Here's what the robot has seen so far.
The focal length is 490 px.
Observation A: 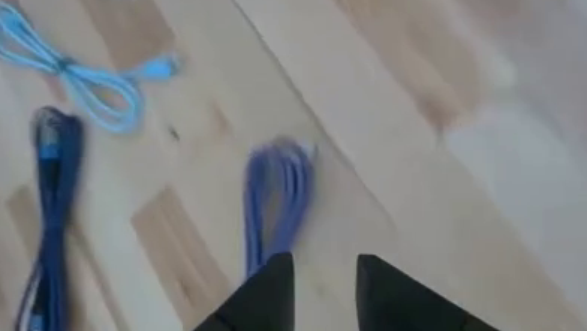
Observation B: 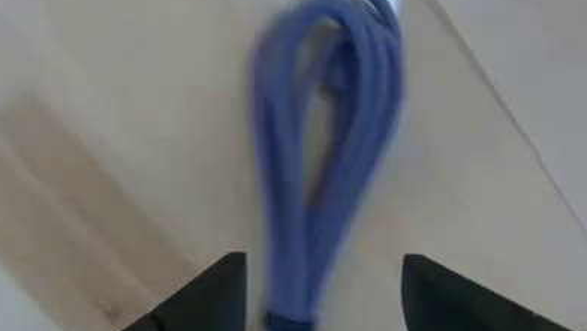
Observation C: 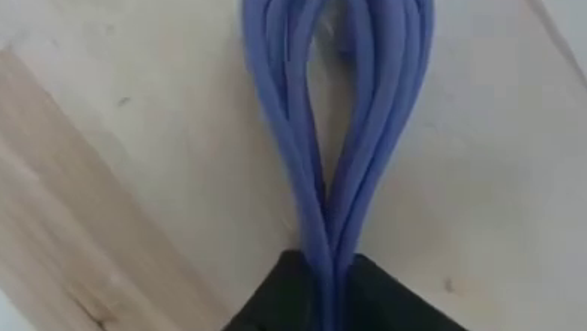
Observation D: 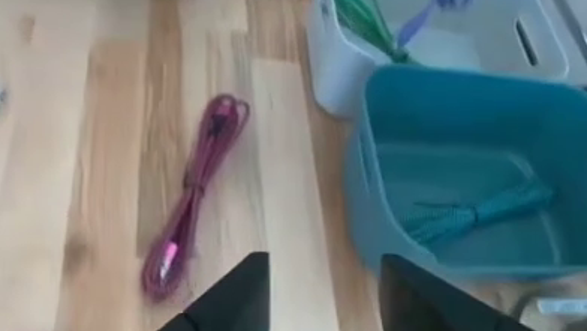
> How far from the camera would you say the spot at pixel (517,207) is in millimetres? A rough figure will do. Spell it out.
three hundred eighty-three millimetres
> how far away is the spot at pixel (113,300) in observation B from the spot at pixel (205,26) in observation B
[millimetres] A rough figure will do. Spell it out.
eighty-one millimetres
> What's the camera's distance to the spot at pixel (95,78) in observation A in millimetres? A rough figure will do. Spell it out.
three hundred twenty-two millimetres
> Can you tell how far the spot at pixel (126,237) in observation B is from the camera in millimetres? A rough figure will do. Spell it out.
one hundred thirty-four millimetres
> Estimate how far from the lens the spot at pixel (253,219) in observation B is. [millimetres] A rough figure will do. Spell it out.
one hundred thirty millimetres
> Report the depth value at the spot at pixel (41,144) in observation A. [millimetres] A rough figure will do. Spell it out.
three hundred twenty-three millimetres
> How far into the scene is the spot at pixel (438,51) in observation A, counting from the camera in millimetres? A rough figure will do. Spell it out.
two hundred forty-five millimetres
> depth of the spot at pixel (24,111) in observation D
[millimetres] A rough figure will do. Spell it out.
three hundred forty millimetres
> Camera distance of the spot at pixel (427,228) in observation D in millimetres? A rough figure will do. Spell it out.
three hundred fifty-one millimetres
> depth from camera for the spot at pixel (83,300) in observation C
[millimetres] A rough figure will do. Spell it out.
one hundred nine millimetres
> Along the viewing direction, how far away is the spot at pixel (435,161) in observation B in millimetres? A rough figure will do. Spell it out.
one hundred thirty-two millimetres
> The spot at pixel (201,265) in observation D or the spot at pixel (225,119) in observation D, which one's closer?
the spot at pixel (201,265) in observation D
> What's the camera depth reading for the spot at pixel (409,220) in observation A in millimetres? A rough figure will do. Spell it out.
two hundred forty-one millimetres
